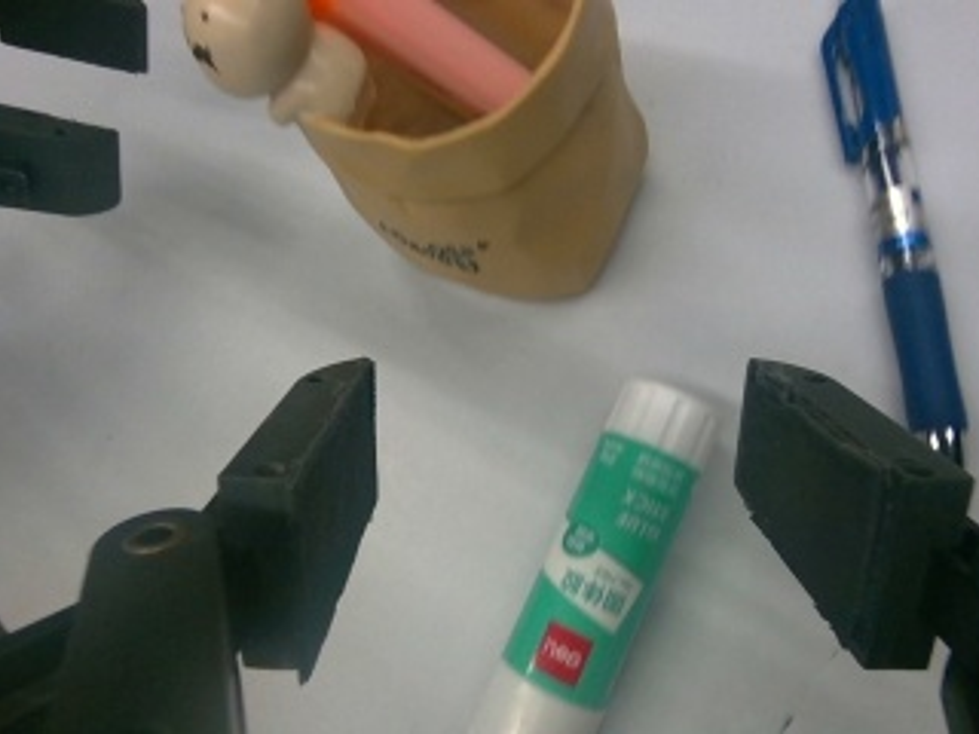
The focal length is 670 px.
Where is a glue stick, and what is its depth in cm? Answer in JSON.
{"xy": [591, 576], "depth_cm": 14.1}
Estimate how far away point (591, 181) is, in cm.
15.5
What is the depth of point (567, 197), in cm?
15.3
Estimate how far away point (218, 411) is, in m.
0.227
